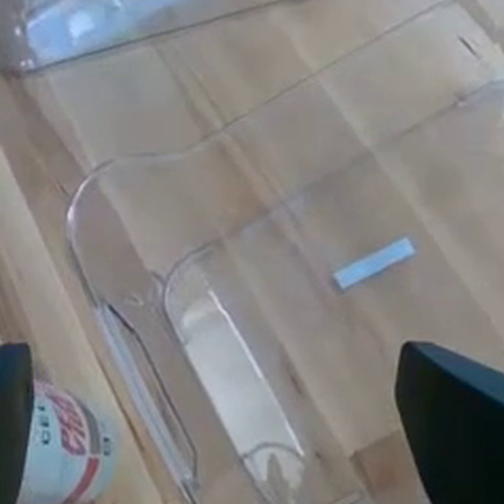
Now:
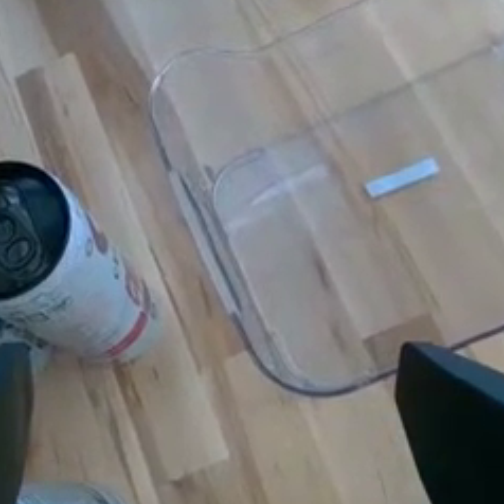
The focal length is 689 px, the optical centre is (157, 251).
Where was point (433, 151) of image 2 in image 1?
[405, 228]
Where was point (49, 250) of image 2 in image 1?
out of view
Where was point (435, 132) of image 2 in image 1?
[405, 205]
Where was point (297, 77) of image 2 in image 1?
[246, 155]
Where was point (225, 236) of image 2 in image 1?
[183, 345]
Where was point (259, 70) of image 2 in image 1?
[204, 151]
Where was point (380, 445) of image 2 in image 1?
out of view
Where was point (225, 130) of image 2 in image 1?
[172, 222]
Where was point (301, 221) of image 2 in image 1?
[266, 321]
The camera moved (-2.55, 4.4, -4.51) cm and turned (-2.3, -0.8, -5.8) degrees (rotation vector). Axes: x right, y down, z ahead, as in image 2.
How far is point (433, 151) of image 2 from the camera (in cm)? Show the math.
In image 1: (405, 228)
Lens distortion: small
Corrected for the turn = (405, 228) rotated by (2.3, 0.8, 5.8) degrees = (419, 226)
Parallax in y = 226 − 151 = 75 px
Pixels from centre = 226 − 251 = -25 px
Depth = (focal length × move down − pixels from centre × move ahead) / parallax = (689 × 4.4 − (-25) × (-4.51)) / 75 = (3031.6 − 112.75) / 75 = 2918.85 / 75 = 38.9 cm
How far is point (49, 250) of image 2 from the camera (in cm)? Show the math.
In image 1: out of view, so can't triangulate
Depth ≈ 24.8 cm
